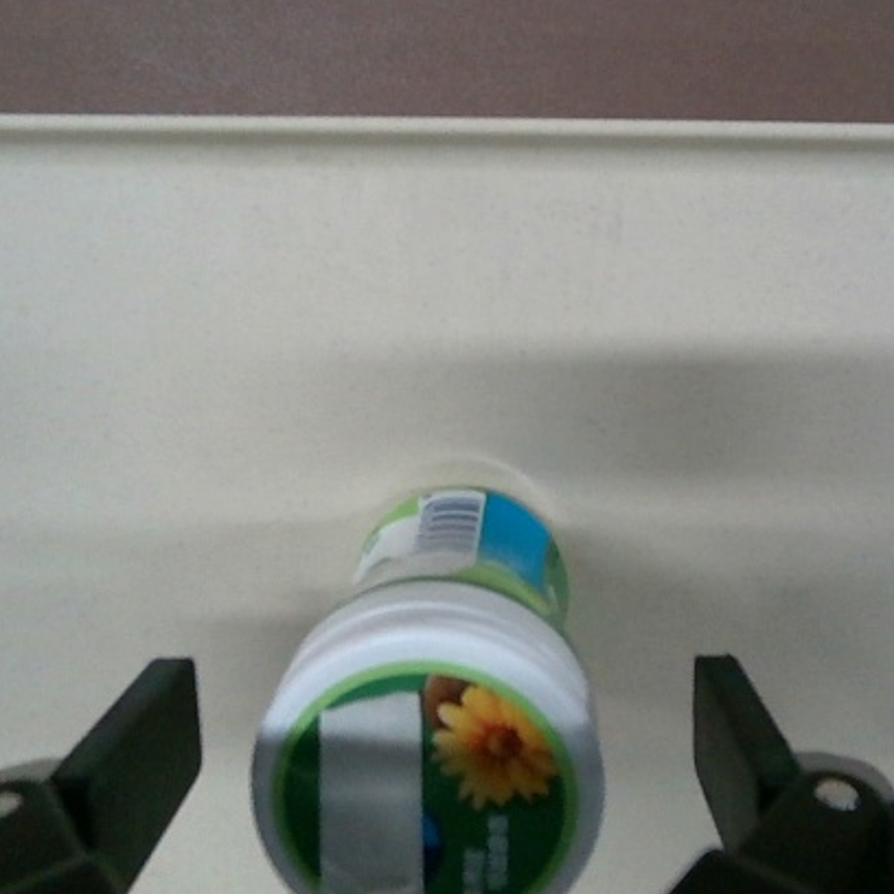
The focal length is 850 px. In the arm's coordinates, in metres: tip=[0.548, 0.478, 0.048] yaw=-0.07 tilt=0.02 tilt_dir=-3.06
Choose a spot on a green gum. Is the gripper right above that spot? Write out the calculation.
Green gum: at (432, 724)
Where the gripper would land: (450, 663)
Error right in the image ≈ 0.001 m
Error up in the image ≈ 0.006 m (as if seen from straight overhead; perspective puts the point's pixel below the landing spot)
Image right, in the arm's axes = (cos(yaw), sin(yaw)) = (cos(-0.07), sin(-0.07)) = (0.998, -0.070)
Image up, in the arm's axes = (-sin(yaw), cos(yaw)) = (0.070, 0.998)
Move = error right · image right + error up · image up = 0.001 · (0.998, -0.070) + 0.006 · (0.070, 0.998) = (0.001, 0.006) m
New position = tip + move = (0.548, 0.478) + (0.001, 0.006) = (0.549, 0.484) m
Length of the move = √(0.001² + 0.006²) = 0.006 m
Lined up (within 0.02 m)? 0.006 < 0.02, so yes
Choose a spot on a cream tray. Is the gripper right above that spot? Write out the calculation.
Cream tray: at (844, 327)
Where the gripper would land: (450, 663)
Error right in the image ≈ 0.090 m
Error up in the image ≈ 0.056 m
Image right, in the arm's axes = (cos(yaw), sin(yaw)) = (cos(-0.07), sin(-0.07)) = (0.998, -0.070)
Image up, in the arm's axes = (-sin(yaw), cos(yaw)) = (0.070, 0.998)
Move = error right · image right + error up · image up = 0.090 · (0.998, -0.070) + 0.056 · (0.070, 0.998) = (0.094, 0.050) m
New position = tip + move = (0.548, 0.478) + (0.094, 0.050) = (0.642, 0.528) m
Length of the move = √(0.094² + 0.050²) = 0.106 m
Lined up (within 0.02 m)? 0.106 ≥ 0.02, so no
